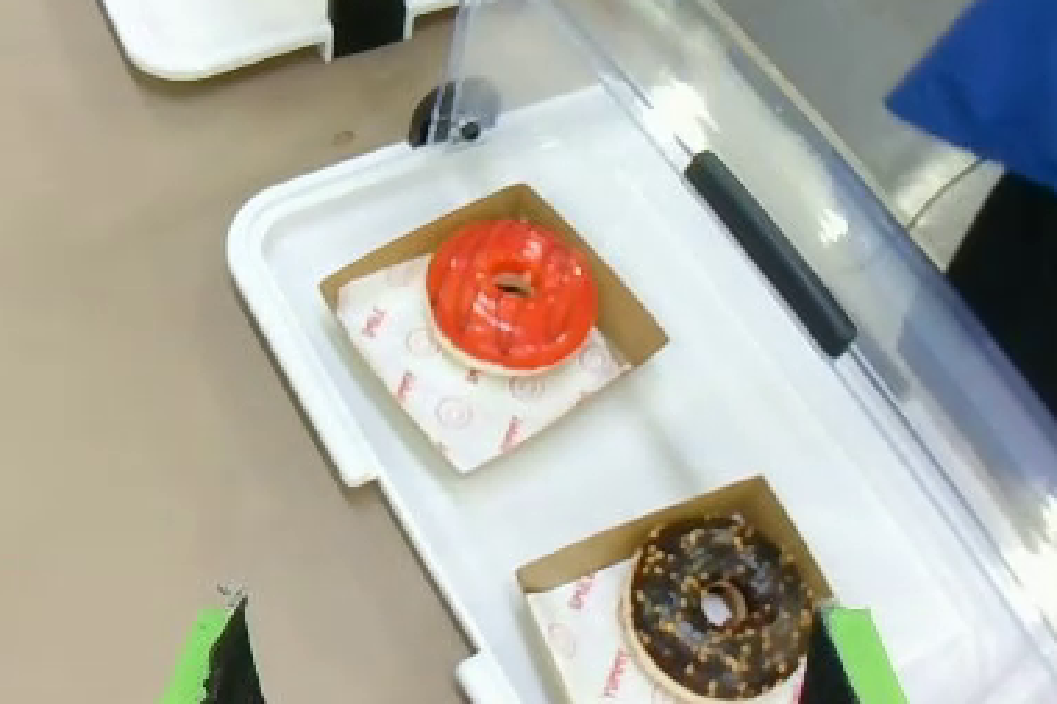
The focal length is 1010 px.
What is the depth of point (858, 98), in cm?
213.5
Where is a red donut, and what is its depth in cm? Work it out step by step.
Position in the image: (513, 290)
Endpoints: (429, 296), (596, 296)
Span in pixels = 596 - 429 = 167 px
Real span ~ 8.8 cm
Depth = focal length * real span / span in pixels = 1010 * 8.8 / 167 = 53.2 cm
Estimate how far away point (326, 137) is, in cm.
60.8
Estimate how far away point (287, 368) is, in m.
0.493
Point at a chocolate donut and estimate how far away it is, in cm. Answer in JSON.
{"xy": [716, 608], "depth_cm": 46.0}
